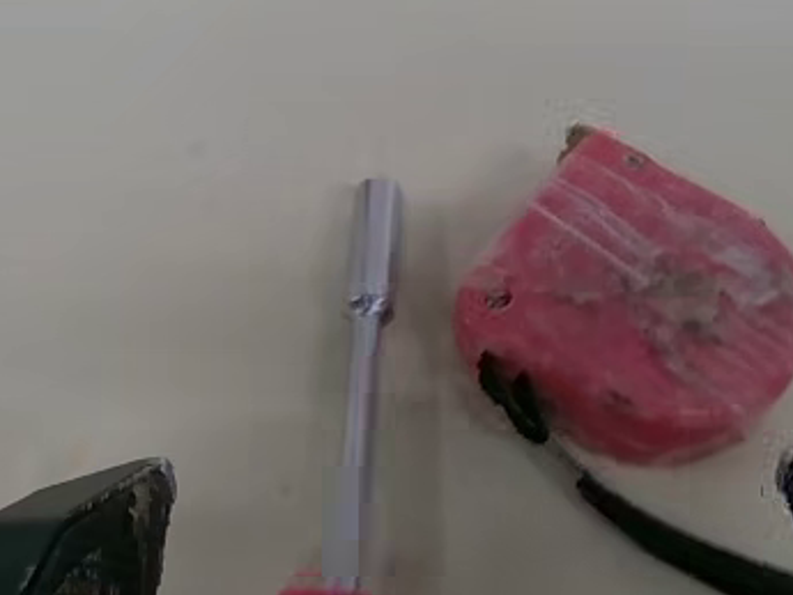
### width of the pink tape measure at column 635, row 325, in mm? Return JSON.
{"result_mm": 54}

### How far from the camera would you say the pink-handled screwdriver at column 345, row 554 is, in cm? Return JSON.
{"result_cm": 13.8}

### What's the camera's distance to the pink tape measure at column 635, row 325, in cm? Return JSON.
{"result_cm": 15.5}

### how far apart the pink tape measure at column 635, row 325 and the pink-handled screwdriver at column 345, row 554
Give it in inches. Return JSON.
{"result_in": 2.5}

